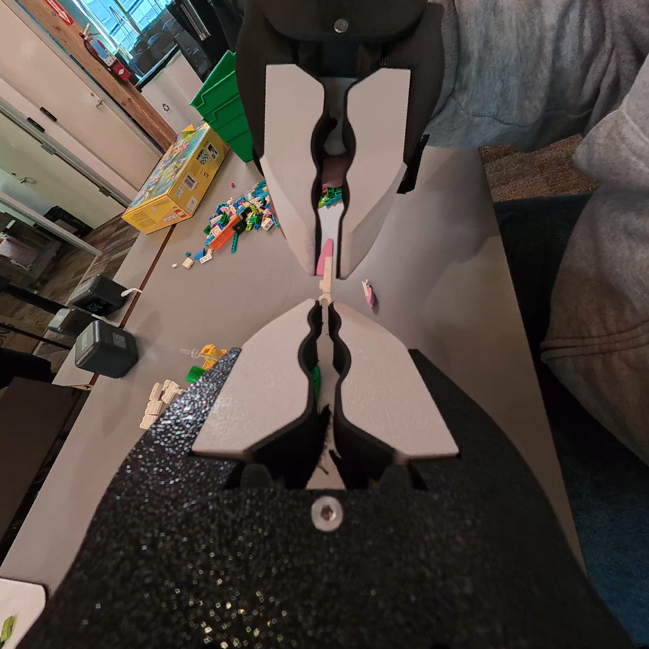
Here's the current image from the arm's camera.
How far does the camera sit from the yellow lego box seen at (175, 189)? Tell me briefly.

It's 554mm away.

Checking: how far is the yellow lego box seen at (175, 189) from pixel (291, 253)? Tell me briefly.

Around 375mm, point to point.

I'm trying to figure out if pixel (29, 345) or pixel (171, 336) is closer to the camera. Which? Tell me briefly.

Should be pixel (171, 336).

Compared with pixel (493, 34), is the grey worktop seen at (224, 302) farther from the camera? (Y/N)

Y.

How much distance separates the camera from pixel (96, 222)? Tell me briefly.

Around 4262mm.

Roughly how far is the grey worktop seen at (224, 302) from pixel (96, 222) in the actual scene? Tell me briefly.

I'd say 5416mm.

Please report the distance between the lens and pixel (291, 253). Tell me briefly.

About 354mm.

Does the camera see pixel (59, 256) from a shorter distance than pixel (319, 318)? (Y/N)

N.

